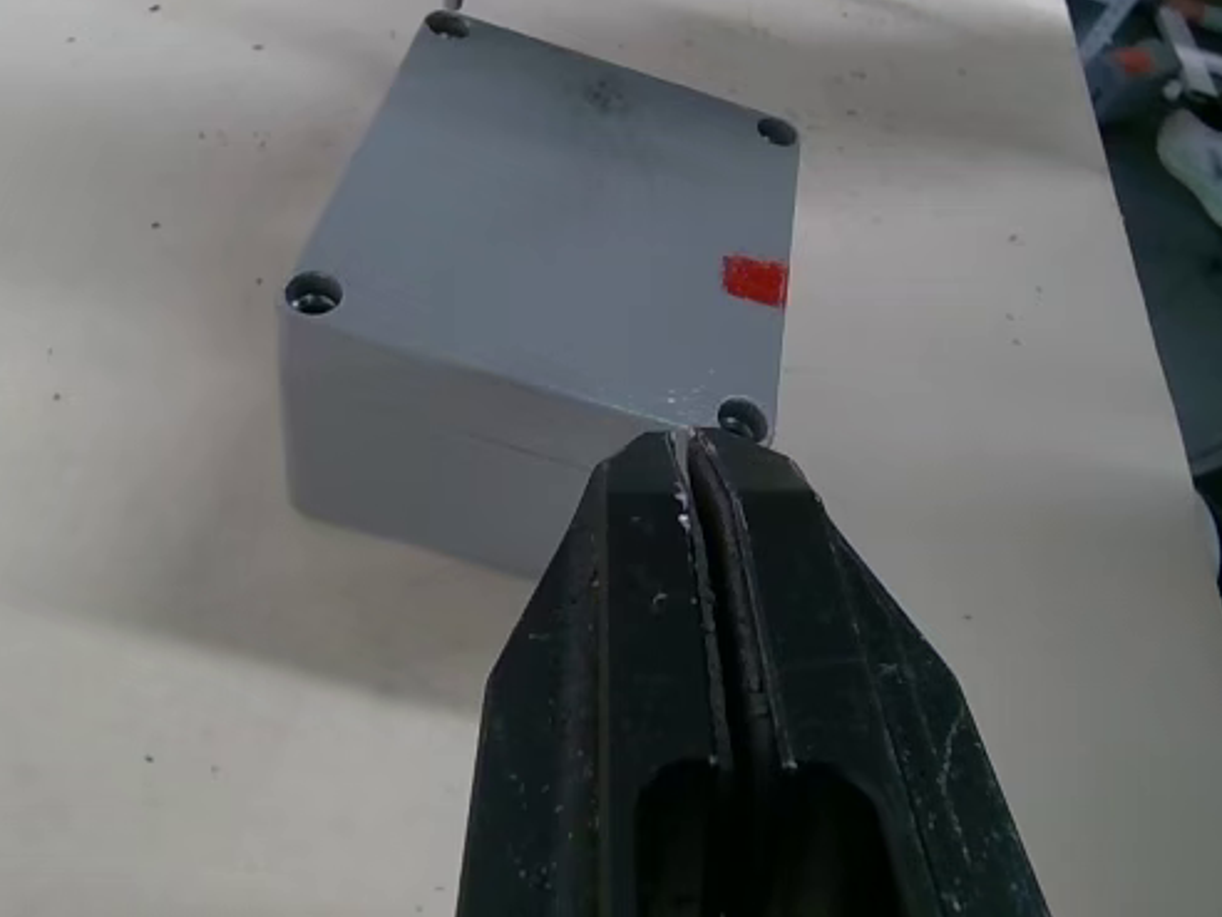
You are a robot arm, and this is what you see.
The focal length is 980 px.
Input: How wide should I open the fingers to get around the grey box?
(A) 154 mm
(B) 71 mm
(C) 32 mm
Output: B
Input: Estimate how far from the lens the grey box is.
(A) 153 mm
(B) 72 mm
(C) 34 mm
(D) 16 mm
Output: A
